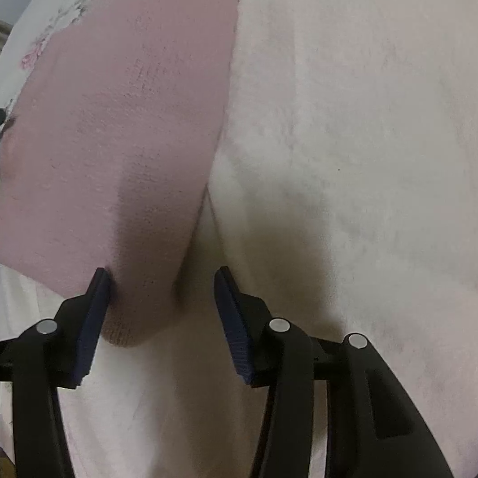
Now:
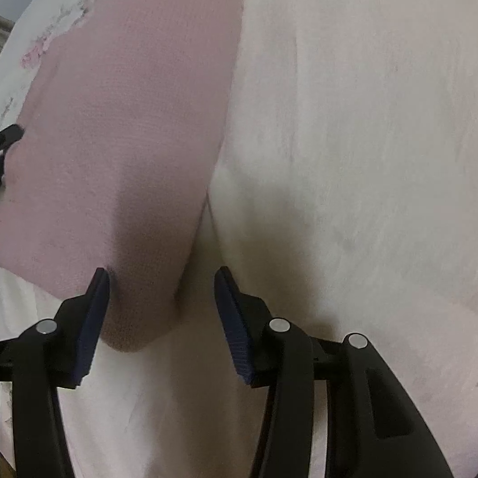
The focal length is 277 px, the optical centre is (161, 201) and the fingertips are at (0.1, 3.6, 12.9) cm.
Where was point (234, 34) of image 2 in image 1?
[231, 26]
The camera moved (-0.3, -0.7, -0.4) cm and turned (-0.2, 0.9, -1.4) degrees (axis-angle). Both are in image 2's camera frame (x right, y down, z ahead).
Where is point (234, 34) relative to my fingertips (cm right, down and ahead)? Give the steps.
In image 1: (231, 26)
Lens distortion: too large to triangulate
Estimated depth ~ 15.6 cm
Right of the camera ~ 5.0 cm
Down from the camera ~ -11.2 cm
From the fingertips = (right, down, depth) - fingertips = (5.0, -11.2, 15.6) - (0.1, 3.6, 12.9) = (4.9, -14.8, 2.7) cm
Would the fingertips close on that exact spot? no
